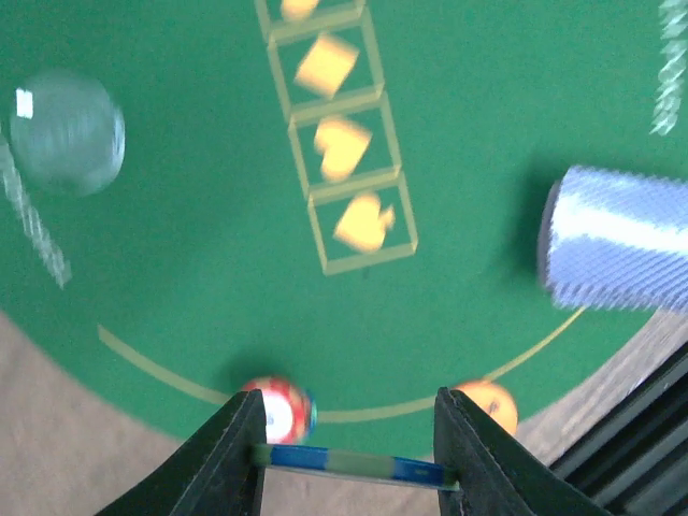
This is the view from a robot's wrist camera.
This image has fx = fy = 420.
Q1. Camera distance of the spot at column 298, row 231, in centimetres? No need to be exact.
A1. 25 centimetres.

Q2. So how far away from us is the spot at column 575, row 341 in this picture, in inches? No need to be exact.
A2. 10 inches.

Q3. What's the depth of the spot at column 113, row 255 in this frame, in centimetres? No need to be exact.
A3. 25 centimetres.

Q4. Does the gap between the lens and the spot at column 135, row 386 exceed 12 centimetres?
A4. Yes.

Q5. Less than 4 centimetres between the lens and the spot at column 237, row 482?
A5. No.

